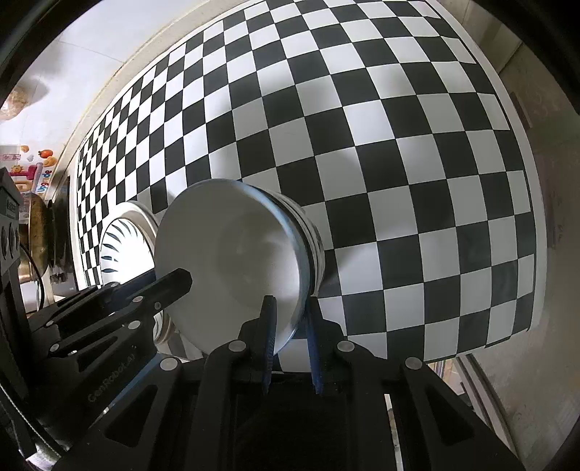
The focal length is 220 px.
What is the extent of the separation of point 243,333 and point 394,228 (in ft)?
0.491

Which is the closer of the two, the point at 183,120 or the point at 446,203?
the point at 446,203

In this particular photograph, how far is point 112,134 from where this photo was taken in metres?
0.304

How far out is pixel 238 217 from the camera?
16.7 cm

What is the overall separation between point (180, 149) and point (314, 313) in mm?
256

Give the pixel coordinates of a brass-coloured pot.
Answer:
(36, 236)

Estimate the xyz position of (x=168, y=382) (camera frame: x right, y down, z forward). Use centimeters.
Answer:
(-3.9, 4.3, 5.4)

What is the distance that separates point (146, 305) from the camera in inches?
3.98

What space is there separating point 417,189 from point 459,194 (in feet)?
0.140

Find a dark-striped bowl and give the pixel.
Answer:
[313, 240]

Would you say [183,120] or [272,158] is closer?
[272,158]

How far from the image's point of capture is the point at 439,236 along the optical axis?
0.163m

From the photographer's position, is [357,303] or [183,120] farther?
[183,120]

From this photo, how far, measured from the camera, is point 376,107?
0.166 metres

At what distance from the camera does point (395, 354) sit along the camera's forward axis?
0.606 feet

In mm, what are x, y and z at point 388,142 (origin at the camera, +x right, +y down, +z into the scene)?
(87, -92, 168)

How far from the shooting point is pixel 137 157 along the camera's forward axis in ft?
0.894

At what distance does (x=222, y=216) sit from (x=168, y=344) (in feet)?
0.857

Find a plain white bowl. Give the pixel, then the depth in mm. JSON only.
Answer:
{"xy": [236, 260], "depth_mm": 177}

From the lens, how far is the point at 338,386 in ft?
0.207
